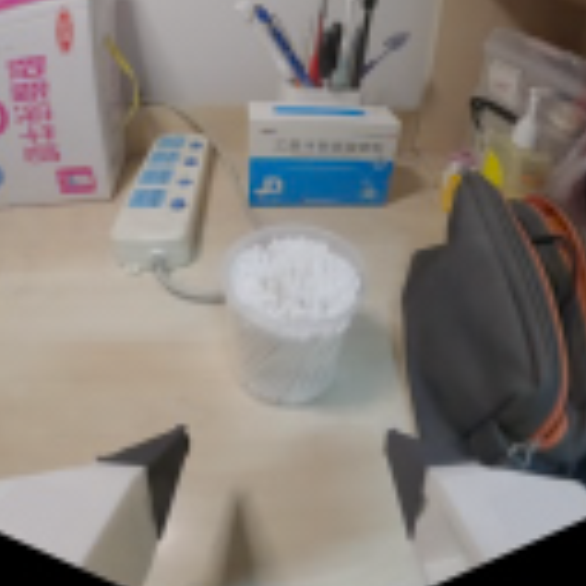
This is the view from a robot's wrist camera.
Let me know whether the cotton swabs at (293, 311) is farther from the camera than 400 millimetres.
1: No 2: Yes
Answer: 1: No
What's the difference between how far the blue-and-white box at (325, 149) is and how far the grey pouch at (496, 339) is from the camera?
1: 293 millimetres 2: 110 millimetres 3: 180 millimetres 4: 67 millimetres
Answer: 3: 180 millimetres
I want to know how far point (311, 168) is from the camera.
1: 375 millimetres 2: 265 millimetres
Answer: 1: 375 millimetres
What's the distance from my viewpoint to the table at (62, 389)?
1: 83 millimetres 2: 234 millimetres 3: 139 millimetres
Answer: 2: 234 millimetres
